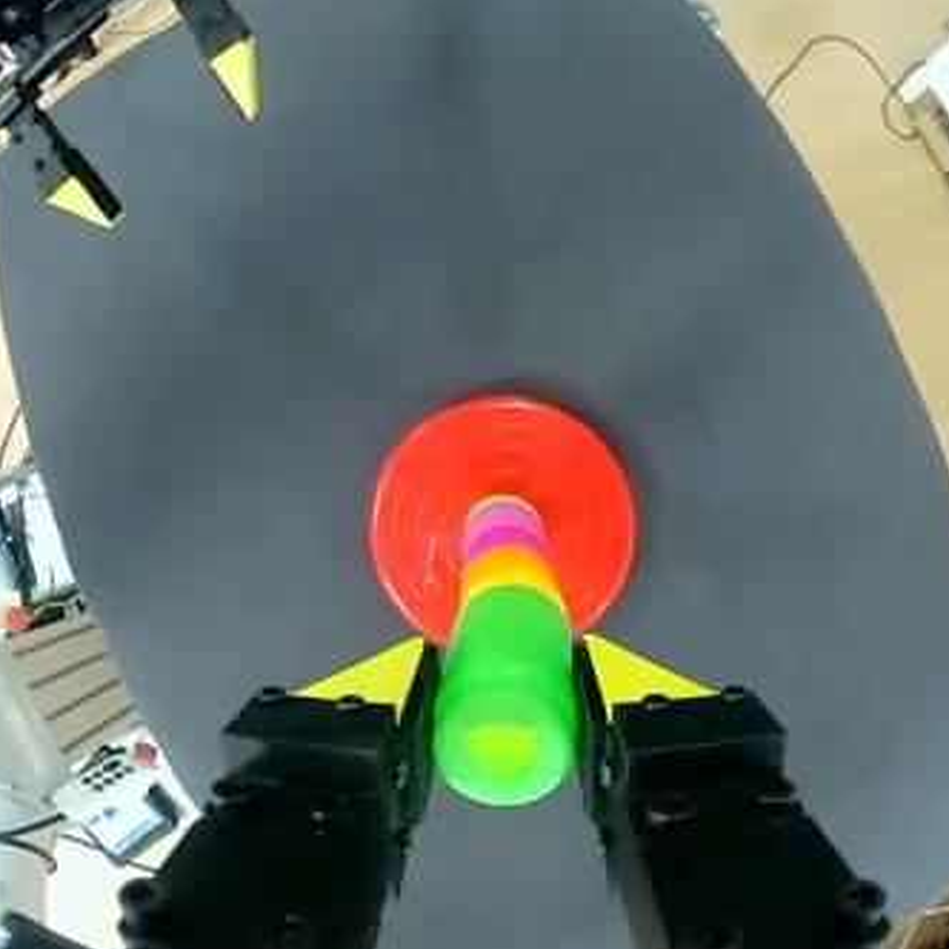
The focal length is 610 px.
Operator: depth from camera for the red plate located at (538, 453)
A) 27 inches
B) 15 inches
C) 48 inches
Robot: B
